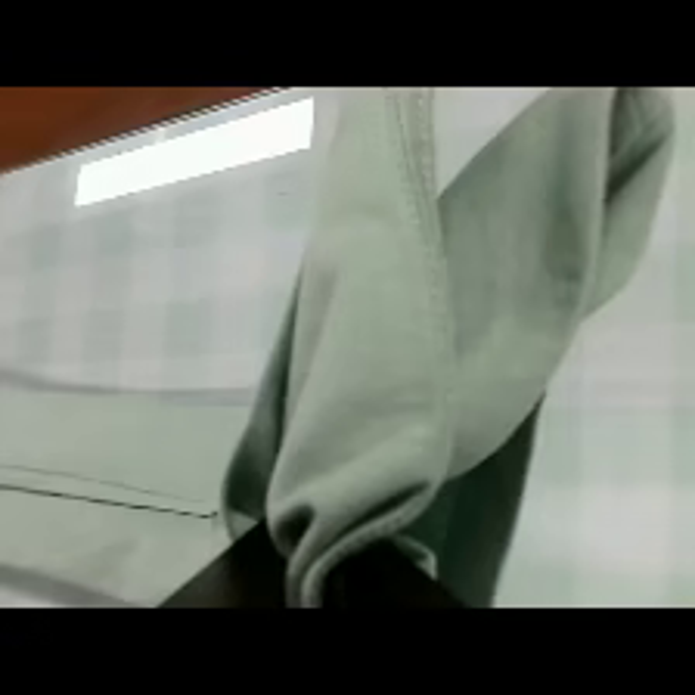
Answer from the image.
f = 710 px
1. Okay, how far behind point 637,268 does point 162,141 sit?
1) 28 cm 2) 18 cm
2
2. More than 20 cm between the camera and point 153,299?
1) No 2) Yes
2
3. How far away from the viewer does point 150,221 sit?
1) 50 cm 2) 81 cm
1
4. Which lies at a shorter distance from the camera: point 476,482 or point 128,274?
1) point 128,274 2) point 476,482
2
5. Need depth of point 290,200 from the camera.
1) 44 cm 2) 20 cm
1
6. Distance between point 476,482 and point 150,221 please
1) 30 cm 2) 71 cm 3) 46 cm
1
